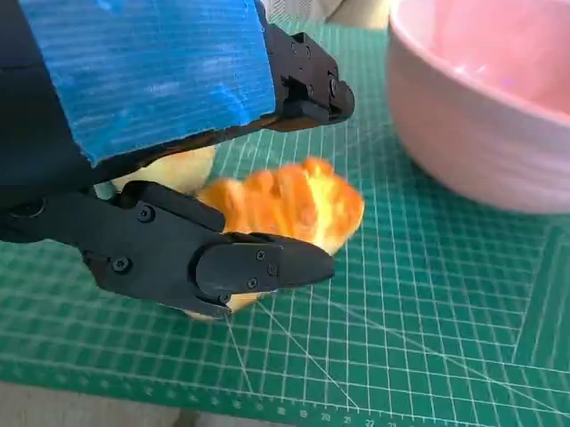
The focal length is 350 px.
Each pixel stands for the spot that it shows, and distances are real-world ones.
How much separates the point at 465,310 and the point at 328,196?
10.0 cm

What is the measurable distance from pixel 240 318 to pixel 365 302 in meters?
0.066

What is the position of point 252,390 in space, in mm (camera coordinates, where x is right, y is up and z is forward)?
(-14, -77, 153)

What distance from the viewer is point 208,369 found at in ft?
0.515

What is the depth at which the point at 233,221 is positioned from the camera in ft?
0.518

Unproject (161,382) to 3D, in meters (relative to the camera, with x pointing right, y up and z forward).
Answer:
(-0.053, -0.073, 0.152)

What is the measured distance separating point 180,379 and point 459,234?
0.603 ft

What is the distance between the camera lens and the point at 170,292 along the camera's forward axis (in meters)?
0.086

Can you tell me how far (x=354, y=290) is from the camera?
19.1 centimetres

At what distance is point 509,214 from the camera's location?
0.787 ft

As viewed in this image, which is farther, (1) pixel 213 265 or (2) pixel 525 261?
(2) pixel 525 261

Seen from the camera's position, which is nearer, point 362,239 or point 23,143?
point 23,143

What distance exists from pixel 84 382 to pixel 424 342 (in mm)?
159

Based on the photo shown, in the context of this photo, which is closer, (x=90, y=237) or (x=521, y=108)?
(x=90, y=237)

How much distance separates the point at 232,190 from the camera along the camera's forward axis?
0.532ft

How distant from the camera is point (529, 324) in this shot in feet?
0.614

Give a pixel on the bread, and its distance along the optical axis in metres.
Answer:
(285, 200), 0.166 metres

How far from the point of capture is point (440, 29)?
251 mm
